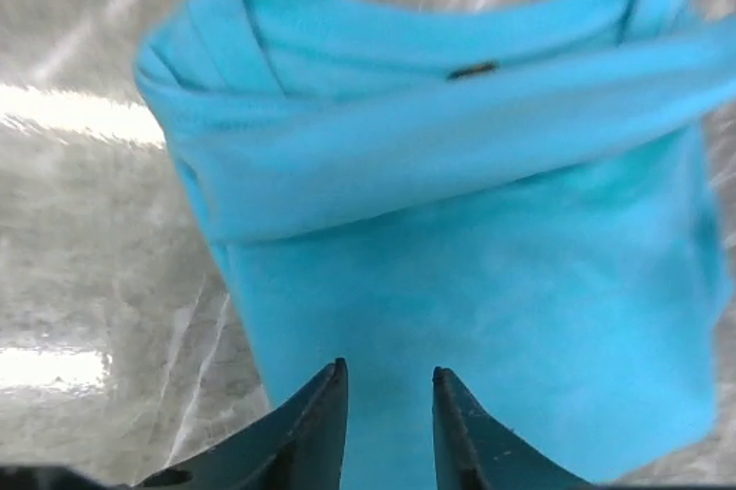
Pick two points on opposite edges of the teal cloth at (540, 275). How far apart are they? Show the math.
Actual size ≈ 20.7 cm
Edge pixels: (441, 14), (617, 476)
Size in pixels = √((617 - 441)² + (476 - 14)²) = 494 px
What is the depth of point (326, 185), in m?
0.16
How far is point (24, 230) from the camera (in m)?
0.18
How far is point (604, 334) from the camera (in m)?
0.23
